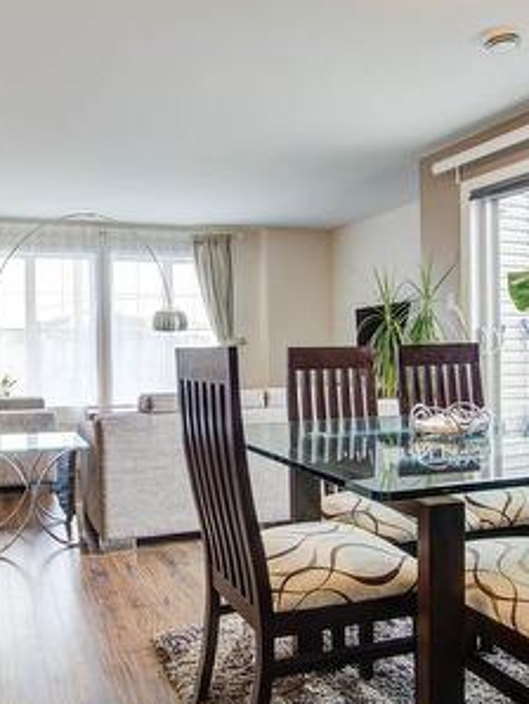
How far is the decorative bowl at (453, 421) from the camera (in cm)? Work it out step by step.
Opposite edges: (408, 420), (489, 418)
Real size: about 24.7 cm
Apparent size = sqrt((489 - 408)^2 + (420 - 418)^2) = 81 px
Focal length: about 650 px
Depth = focal length * real size / apparent size = 650 * 24.7 / 81 = 198.2 cm
